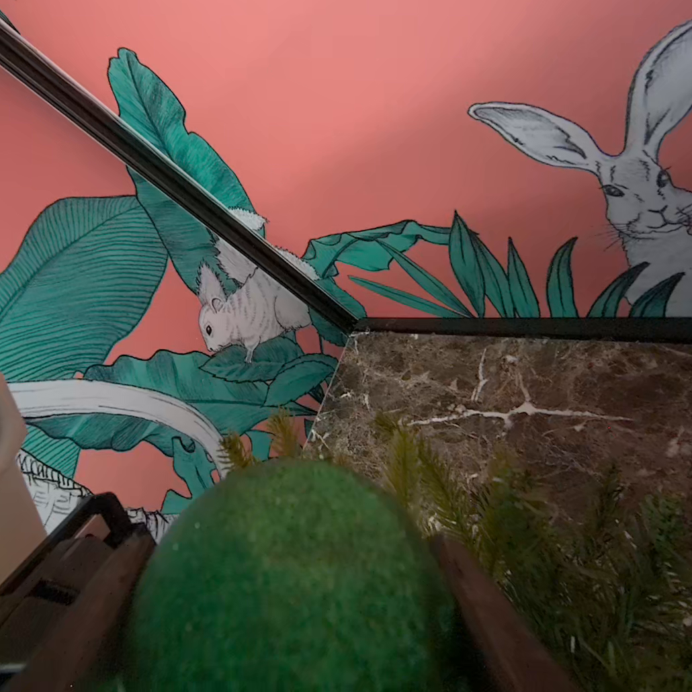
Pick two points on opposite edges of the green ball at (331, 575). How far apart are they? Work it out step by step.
Real size ≈ 4.9 cm
Opposite edges: (142, 575), (441, 575)
Size in pixels = 441 - 142 = 299 px
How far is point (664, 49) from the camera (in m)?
0.284
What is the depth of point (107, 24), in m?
0.511
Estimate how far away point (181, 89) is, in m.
0.548
